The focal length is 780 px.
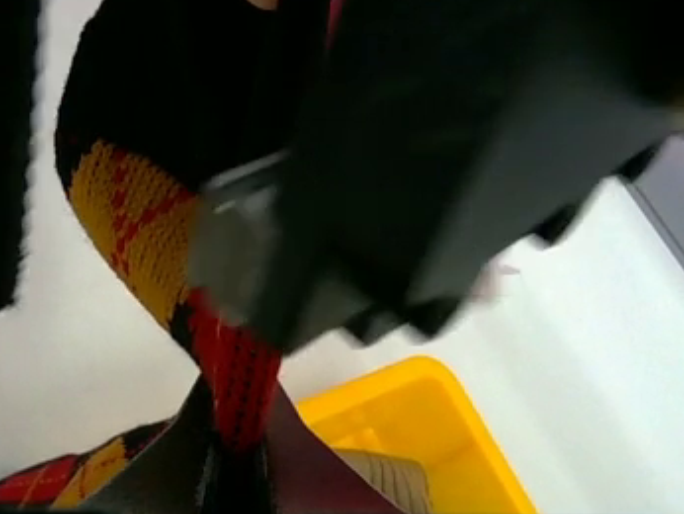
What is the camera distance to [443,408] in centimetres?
38.2

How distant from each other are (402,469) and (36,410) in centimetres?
17.3

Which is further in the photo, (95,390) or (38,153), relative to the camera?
(38,153)

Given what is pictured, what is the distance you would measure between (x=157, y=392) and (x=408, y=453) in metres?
0.13

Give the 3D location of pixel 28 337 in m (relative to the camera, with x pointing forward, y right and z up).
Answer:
(0.349, -0.147, -0.038)

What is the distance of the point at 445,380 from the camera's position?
38.4 cm

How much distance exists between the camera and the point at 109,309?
0.38 m

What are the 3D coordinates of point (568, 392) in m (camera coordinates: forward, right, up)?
(0.522, 0.147, -0.089)

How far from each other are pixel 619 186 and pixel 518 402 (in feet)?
0.96

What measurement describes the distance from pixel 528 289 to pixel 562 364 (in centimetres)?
5.8

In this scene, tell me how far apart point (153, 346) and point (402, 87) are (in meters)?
0.36

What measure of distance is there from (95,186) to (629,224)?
0.62 metres

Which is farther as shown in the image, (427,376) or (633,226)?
(633,226)

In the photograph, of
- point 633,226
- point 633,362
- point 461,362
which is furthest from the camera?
point 633,226

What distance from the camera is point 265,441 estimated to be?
0.336 ft

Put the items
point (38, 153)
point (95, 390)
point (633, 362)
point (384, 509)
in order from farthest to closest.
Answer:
point (633, 362), point (38, 153), point (95, 390), point (384, 509)

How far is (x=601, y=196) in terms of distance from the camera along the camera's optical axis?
2.248 ft

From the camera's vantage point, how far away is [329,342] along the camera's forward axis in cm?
44.2

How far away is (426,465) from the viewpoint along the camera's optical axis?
1.301 feet

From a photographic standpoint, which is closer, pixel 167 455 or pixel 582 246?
pixel 167 455

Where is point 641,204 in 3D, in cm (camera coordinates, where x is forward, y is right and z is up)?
(71.1, 25.9, 4.5)

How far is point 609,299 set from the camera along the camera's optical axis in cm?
60.4

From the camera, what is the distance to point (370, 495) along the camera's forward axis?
3.38 inches
